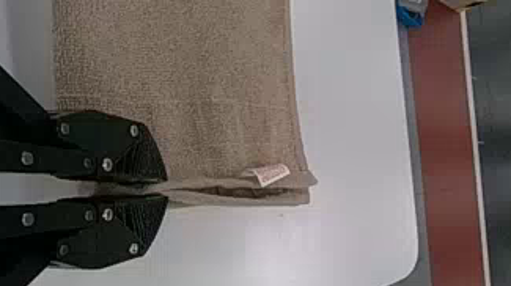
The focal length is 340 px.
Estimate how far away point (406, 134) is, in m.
0.430
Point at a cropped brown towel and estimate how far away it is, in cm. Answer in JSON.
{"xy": [178, 65], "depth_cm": 24.2}
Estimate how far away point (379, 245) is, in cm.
38.1
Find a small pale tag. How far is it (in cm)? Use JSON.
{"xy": [271, 173], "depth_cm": 27.2}
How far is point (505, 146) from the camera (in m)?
3.127
